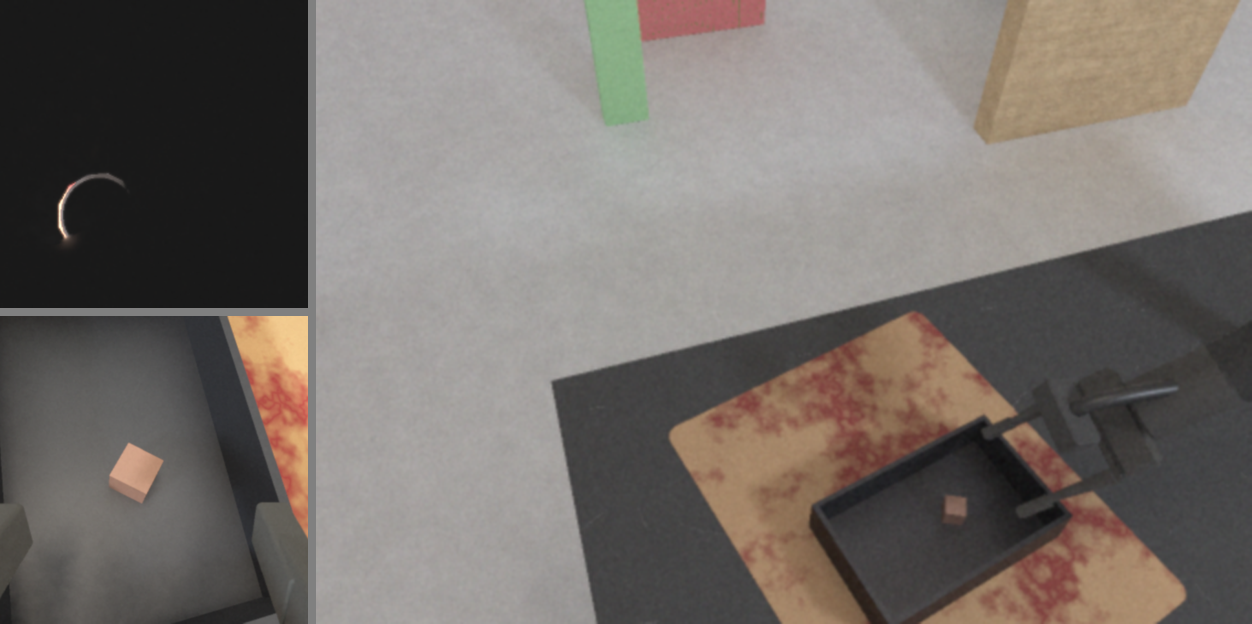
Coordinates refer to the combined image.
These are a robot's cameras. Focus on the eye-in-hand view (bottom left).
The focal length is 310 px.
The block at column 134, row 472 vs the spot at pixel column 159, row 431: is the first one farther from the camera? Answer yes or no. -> No
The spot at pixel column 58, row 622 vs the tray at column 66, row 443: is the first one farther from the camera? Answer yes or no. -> No
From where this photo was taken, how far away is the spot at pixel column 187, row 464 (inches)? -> 7.2 inches
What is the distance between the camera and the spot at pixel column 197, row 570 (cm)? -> 16.2 centimeters
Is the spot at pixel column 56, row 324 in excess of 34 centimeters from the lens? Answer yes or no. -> No
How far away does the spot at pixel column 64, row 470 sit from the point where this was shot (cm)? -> 17.0 centimeters
